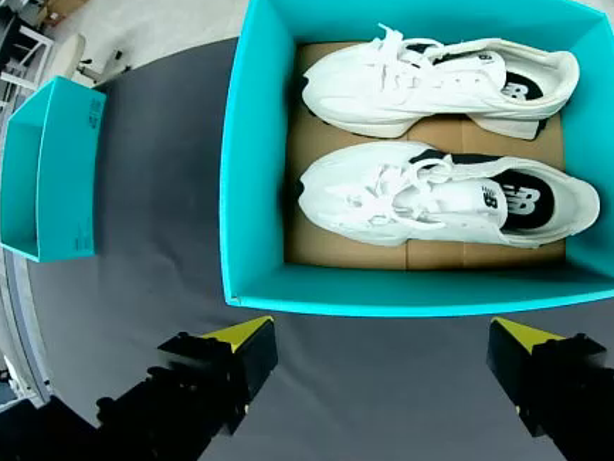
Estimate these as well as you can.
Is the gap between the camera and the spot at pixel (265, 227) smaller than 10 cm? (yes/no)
No.
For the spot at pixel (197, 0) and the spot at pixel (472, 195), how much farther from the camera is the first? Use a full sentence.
Measured from the camera, the spot at pixel (197, 0) sits behind the spot at pixel (472, 195) by 16.6 cm.
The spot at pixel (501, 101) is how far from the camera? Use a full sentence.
Seen from the camera, the spot at pixel (501, 101) lies at a depth of 20.6 cm.
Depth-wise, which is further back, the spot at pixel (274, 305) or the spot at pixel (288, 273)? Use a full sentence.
Checking the spot at pixel (274, 305) against the spot at pixel (288, 273), the farther from the camera turns out to be the spot at pixel (288, 273).
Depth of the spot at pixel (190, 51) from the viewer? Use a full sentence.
The picture puts the spot at pixel (190, 51) at a depth of 39.2 cm.
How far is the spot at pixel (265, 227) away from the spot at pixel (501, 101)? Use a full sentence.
A straight line from the spot at pixel (265, 227) to the spot at pixel (501, 101) would be 25.5 cm long.
